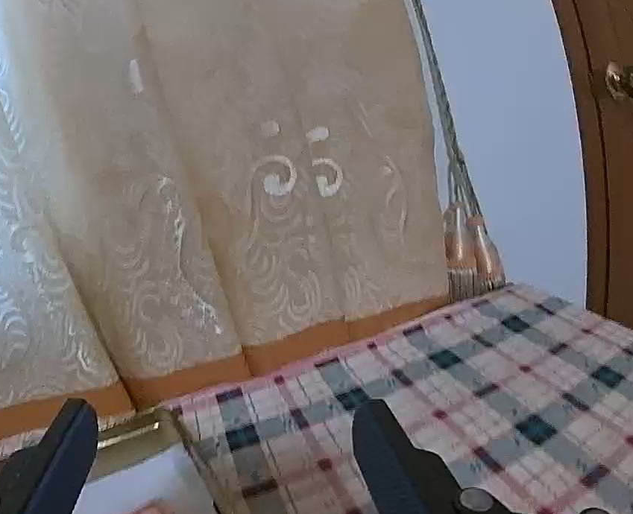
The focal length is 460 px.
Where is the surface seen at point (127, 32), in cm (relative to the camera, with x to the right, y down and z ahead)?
(-12.1, -15.7, 26.7)

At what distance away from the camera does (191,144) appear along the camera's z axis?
0.995ft

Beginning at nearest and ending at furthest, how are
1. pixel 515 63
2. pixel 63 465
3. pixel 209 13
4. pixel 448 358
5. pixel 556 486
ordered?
1. pixel 63 465
2. pixel 556 486
3. pixel 209 13
4. pixel 448 358
5. pixel 515 63

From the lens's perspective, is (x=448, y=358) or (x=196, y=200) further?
(x=448, y=358)

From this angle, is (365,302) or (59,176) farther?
(365,302)

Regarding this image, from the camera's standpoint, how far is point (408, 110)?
36.3cm

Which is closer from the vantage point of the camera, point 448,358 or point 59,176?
point 59,176

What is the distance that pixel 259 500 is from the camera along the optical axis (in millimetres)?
236

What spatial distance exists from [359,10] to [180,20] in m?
0.139

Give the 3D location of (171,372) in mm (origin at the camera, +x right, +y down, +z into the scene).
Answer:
(-115, 93, 348)

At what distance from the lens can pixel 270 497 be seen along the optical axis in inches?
9.37

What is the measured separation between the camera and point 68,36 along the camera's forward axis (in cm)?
25.6

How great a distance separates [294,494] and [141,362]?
0.171 metres

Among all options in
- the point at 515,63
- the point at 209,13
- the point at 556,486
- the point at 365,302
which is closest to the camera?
the point at 556,486

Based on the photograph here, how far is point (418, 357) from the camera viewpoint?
360mm

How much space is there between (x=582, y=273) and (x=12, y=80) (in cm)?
73.8

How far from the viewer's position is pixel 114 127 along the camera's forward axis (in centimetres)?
28.4

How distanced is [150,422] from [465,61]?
46.1 cm

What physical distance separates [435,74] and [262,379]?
1.093ft

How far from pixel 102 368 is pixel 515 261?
48.4 cm

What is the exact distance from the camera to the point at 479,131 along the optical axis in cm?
48.0

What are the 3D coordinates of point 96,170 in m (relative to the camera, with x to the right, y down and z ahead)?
(-0.151, -0.063, 0.290)

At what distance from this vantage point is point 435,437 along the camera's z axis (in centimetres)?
26.7
